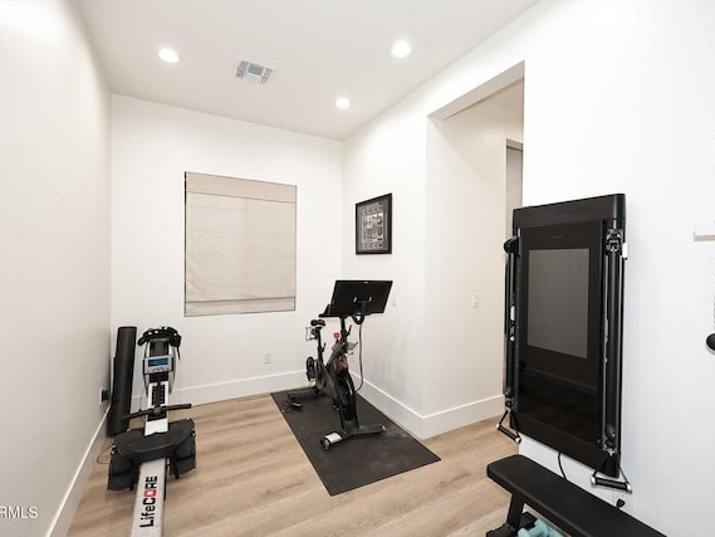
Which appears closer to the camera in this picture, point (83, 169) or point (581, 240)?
point (581, 240)

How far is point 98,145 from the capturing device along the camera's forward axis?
254 cm

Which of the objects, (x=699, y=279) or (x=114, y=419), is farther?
(x=114, y=419)

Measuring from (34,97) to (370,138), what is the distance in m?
2.82

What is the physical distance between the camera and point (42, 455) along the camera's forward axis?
4.91ft

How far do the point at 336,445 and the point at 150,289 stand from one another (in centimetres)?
231

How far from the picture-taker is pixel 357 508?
6.65 feet

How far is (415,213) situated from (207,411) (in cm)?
279

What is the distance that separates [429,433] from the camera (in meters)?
2.89

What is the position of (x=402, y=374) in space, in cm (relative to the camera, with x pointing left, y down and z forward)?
(-42, 100, 317)

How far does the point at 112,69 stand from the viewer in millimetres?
2682

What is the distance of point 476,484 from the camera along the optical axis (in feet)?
7.48

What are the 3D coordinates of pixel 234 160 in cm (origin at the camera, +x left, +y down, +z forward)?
(136, -118, 363)

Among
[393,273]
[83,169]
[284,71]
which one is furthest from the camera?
[393,273]

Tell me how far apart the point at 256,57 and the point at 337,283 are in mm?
1830

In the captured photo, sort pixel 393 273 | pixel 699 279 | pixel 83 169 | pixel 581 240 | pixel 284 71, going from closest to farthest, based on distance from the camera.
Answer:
pixel 699 279
pixel 581 240
pixel 83 169
pixel 284 71
pixel 393 273

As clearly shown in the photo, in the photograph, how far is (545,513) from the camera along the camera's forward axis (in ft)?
5.06

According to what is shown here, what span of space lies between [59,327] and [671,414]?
295cm

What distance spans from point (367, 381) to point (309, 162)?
2661mm

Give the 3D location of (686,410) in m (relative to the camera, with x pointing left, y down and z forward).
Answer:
(-1.37, 0.59, 1.43)

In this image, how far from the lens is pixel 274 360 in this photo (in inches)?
152

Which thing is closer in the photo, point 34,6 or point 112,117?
point 34,6

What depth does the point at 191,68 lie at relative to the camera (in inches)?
105
